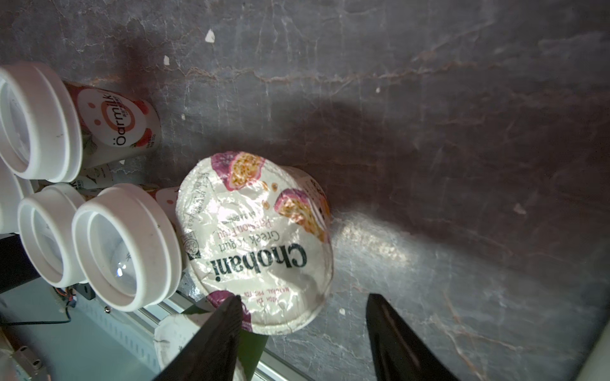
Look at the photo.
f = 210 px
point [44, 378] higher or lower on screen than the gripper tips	lower
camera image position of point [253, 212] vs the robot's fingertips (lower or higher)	higher
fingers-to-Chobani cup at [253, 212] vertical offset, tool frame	up 29 mm
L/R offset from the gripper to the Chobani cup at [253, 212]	left 25 mm
